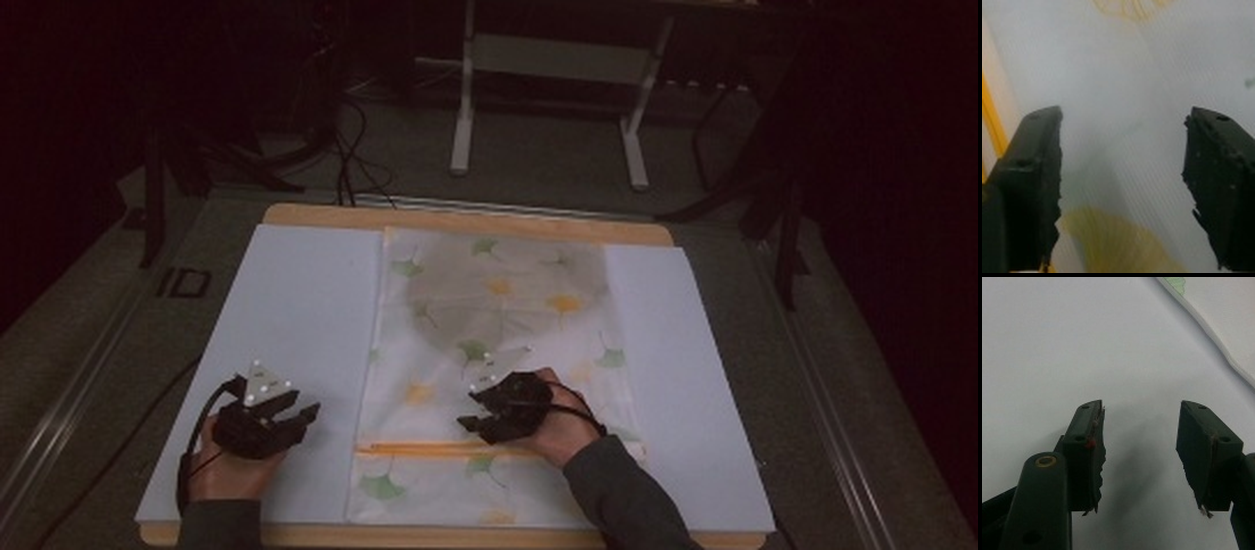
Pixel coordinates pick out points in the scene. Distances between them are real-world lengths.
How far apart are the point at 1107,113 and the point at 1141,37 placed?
1.54 inches

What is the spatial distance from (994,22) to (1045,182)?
0.107 meters

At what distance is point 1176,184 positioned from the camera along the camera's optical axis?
146 mm

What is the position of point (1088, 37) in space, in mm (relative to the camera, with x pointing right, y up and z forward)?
(-13, 44, 160)

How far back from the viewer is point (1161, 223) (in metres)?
0.141

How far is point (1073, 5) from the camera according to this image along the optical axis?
16.4cm

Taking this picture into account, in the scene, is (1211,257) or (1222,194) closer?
(1222,194)

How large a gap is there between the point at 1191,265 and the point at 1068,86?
0.084 m

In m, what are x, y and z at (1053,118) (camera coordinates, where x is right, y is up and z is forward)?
(-0.017, 0.005, 0.095)

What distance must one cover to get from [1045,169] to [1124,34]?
10.0cm

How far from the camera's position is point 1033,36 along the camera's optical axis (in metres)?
0.158

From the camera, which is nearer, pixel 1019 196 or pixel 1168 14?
pixel 1019 196

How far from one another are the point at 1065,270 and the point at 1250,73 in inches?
4.37

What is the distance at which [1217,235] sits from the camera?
8.2 cm

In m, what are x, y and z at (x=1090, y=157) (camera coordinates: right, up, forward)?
(-0.011, -0.008, 0.145)

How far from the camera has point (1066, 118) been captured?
0.149m

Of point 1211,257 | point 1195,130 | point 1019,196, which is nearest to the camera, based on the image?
point 1019,196

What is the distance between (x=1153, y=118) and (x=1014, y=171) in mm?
89

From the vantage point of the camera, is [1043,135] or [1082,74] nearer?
[1043,135]

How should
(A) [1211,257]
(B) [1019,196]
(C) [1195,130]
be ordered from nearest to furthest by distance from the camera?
1. (B) [1019,196]
2. (C) [1195,130]
3. (A) [1211,257]

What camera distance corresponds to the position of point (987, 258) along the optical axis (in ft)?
0.180

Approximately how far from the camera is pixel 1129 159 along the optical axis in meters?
0.147

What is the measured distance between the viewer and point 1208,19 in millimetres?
168
